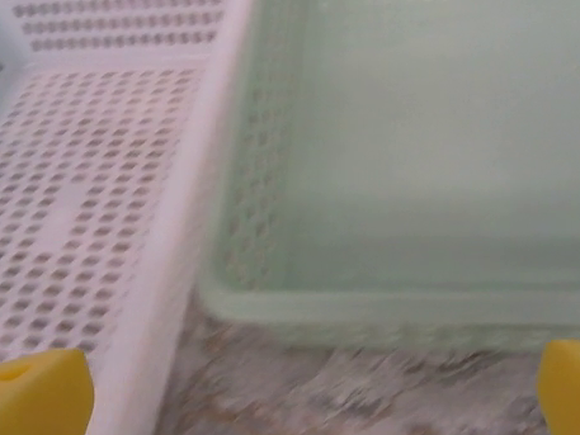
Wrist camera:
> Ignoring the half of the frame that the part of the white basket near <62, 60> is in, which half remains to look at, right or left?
right
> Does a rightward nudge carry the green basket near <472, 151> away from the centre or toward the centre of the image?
away from the centre
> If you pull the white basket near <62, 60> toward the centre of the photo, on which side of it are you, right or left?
right
